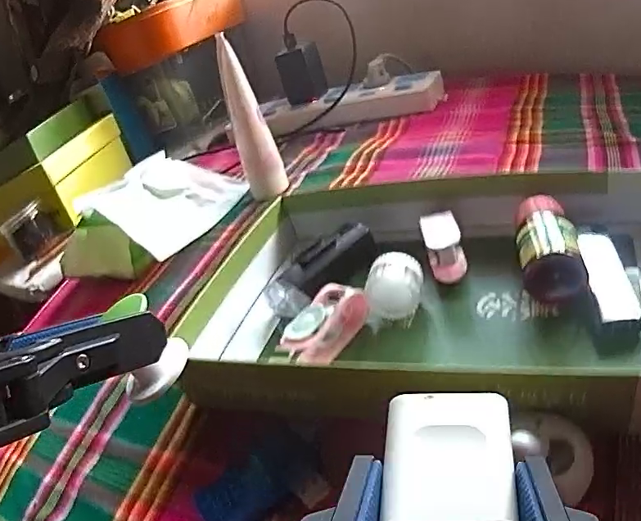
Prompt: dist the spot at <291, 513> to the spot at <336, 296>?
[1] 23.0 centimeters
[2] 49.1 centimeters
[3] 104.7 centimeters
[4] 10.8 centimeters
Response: 4

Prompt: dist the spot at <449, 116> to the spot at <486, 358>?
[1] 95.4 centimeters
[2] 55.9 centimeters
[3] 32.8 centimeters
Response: 3

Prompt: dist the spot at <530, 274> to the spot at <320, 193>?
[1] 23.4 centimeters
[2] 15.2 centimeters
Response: 2

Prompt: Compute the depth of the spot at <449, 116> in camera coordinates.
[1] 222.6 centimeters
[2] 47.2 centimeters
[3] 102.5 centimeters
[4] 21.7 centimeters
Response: 2

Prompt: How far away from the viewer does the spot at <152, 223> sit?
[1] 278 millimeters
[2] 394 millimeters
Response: 2

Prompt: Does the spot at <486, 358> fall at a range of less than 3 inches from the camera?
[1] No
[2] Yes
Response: 1

